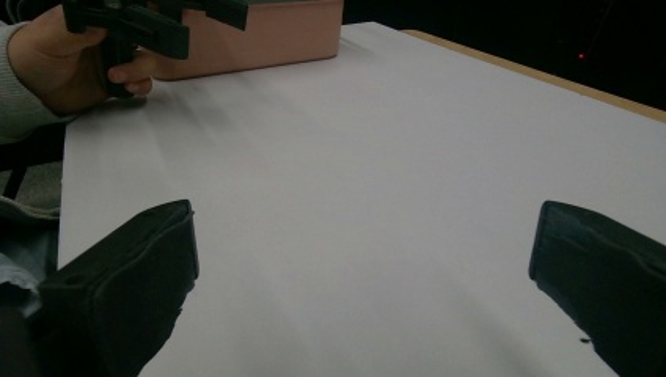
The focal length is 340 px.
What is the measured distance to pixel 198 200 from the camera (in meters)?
0.218

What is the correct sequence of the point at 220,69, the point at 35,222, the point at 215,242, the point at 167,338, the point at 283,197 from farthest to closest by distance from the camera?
the point at 220,69 → the point at 35,222 → the point at 283,197 → the point at 215,242 → the point at 167,338

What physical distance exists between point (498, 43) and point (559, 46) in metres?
0.353

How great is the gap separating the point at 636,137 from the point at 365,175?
0.859ft

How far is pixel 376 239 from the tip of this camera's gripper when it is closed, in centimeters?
8.3

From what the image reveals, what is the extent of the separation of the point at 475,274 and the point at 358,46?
1.419 feet

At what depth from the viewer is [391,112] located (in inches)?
12.96

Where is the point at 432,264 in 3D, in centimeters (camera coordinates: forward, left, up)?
(17.9, -5.3, -3.9)

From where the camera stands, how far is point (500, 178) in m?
0.240

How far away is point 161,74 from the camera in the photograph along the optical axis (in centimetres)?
38.2

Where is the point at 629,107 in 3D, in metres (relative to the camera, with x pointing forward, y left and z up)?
(0.404, -0.355, 0.098)

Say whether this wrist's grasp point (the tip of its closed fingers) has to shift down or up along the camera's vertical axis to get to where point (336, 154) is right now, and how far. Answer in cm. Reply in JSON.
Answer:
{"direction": "up", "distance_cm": 3.5}

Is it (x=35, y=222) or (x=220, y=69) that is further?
(x=220, y=69)

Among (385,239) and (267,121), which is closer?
(385,239)

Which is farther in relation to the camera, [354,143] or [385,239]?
[354,143]

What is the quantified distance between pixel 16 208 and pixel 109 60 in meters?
0.143

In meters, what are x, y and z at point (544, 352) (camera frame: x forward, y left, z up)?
(0.144, -0.090, -0.069)

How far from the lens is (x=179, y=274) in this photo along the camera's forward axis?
0.077 m

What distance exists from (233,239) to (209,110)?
0.184m

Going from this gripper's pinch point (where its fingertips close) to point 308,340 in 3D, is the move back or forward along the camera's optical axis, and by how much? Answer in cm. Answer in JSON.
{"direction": "forward", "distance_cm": 3.3}

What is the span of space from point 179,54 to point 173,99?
3.58 inches

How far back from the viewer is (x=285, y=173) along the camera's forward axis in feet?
0.786

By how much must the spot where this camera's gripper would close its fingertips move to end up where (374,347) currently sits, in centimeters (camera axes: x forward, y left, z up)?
(3.1, -0.9, -5.8)

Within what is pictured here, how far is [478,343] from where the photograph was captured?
0.146 meters

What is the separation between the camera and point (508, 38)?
1520 millimetres

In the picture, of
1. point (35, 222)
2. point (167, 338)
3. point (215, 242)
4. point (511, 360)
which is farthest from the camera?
point (35, 222)

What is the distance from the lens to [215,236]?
0.192m
